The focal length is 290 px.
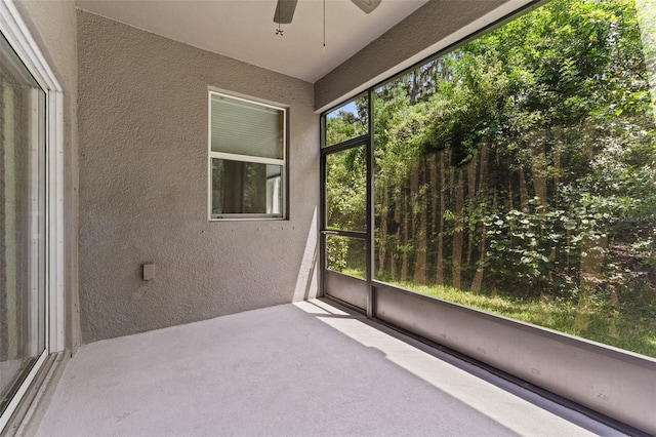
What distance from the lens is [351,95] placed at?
3.27 meters

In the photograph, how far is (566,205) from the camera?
1.70 metres

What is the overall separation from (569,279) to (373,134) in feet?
6.72

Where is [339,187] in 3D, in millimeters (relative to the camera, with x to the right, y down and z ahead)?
(144, -382, 3604)

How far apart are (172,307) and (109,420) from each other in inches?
53.3

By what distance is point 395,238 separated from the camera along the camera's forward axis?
113 inches

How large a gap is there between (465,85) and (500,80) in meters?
0.26

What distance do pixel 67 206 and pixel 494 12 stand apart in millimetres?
3230

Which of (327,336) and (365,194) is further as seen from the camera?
(365,194)

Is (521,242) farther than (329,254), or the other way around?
(329,254)

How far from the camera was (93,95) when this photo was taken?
96.5 inches

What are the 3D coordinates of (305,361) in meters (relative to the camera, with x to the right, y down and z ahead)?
(-0.16, 1.05, 2.16)

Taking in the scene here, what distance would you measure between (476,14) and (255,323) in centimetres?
311

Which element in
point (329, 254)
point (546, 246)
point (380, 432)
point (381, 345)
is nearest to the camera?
point (380, 432)

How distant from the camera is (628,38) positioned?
149 cm

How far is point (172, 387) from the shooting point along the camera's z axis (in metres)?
1.84

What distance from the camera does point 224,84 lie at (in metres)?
3.09

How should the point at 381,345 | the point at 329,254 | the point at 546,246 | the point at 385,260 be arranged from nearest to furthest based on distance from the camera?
the point at 546,246 < the point at 381,345 < the point at 385,260 < the point at 329,254

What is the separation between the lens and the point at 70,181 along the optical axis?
2.17 meters

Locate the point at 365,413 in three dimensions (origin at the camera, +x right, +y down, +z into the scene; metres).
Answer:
(0.20, 1.06, 1.60)

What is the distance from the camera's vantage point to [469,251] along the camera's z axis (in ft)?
7.27

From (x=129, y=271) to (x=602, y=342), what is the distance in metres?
3.40

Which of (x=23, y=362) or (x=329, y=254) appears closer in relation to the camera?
(x=23, y=362)
